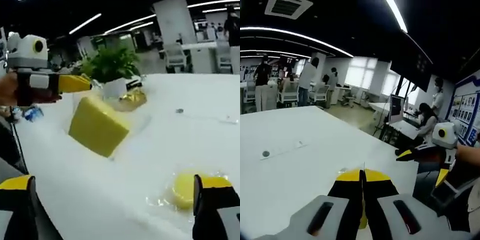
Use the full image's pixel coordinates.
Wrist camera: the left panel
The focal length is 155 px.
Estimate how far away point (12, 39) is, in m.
0.226
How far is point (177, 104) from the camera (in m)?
0.685
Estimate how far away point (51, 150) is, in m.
0.623
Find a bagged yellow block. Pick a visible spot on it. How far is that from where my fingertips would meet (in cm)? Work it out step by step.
Where the fingertips would meet: pixel (127, 172), depth ≈ 12.8 cm
Bagged yellow block: pixel (98, 126), depth ≈ 23.7 cm
Ahead = object depth - fingertip depth = 23.7 - 12.8 = 10.9 cm
Right of the fingertips ≈ -3.5 cm
Down from the fingertips ≈ -2.9 cm
Straight-line distance = √(ahead² + right² + down²) = √(10.9² + (-3.5)² + (-2.9)²) = 11.8 cm
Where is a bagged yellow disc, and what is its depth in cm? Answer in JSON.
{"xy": [181, 189], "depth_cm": 25.8}
